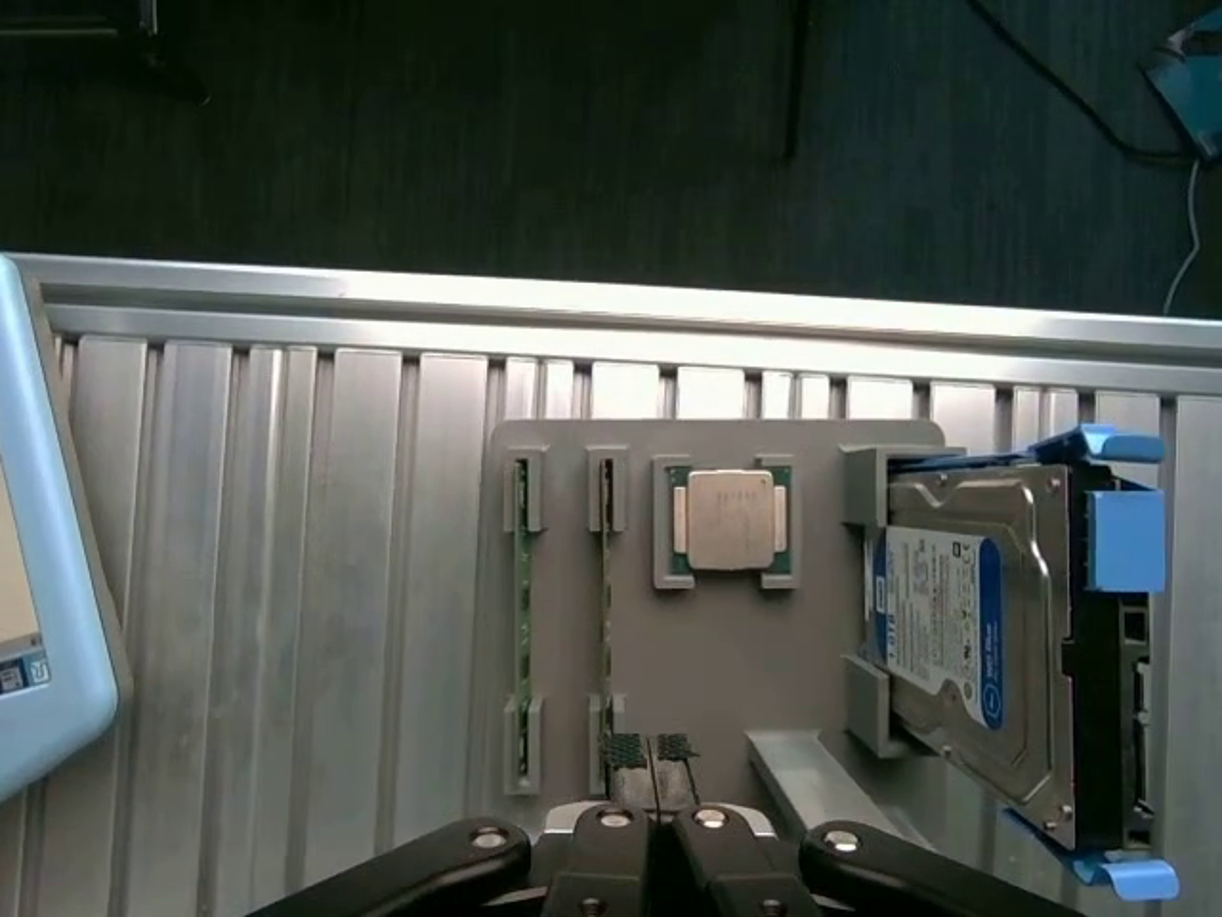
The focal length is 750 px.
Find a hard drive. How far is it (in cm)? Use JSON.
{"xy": [1012, 660], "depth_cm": 21.8}
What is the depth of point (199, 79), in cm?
120.8
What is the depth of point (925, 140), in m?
1.25
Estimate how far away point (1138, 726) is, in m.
0.19
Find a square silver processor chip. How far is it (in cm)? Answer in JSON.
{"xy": [732, 505], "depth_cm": 32.8}
